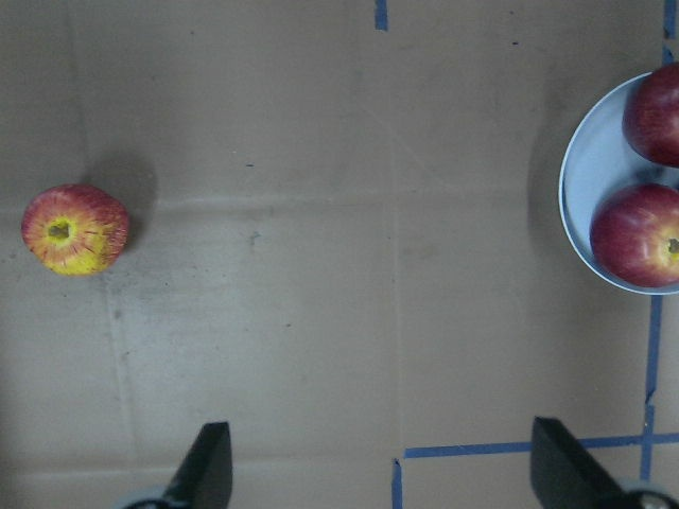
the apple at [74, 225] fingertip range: 30 cm
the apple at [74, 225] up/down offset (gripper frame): 6 cm up
